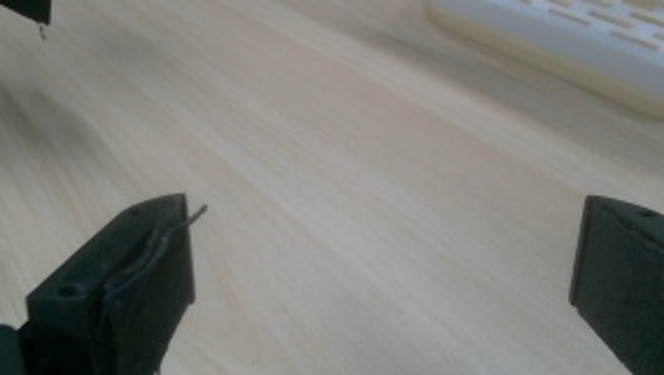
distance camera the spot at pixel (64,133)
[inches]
10.5
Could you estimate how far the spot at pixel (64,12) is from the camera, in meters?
0.352
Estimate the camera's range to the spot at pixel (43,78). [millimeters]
304
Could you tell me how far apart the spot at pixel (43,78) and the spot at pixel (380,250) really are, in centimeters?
24.1
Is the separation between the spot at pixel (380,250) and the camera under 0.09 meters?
Nope.
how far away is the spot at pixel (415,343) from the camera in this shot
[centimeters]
16.6
